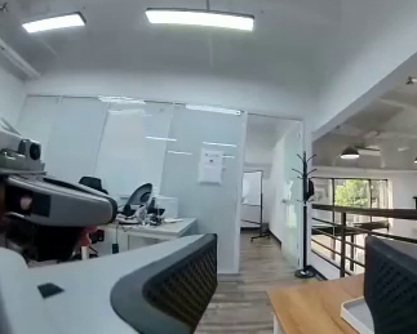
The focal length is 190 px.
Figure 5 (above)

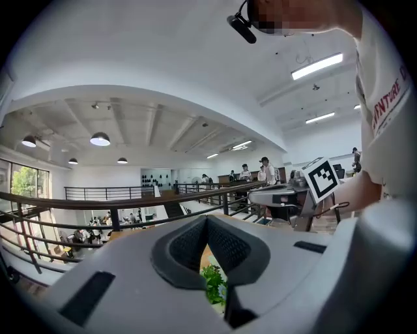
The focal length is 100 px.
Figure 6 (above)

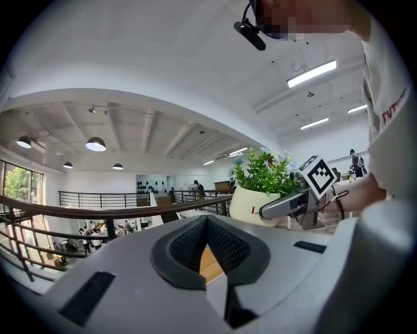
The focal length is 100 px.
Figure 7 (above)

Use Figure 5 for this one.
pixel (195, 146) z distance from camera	2.9 metres
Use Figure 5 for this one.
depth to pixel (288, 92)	2.8 metres
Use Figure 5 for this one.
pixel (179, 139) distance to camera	2.9 metres
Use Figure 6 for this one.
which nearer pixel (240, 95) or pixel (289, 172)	pixel (240, 95)
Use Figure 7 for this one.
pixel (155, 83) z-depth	0.9 metres
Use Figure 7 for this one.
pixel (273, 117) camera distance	3.2 metres
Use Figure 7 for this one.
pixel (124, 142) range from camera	4.2 metres
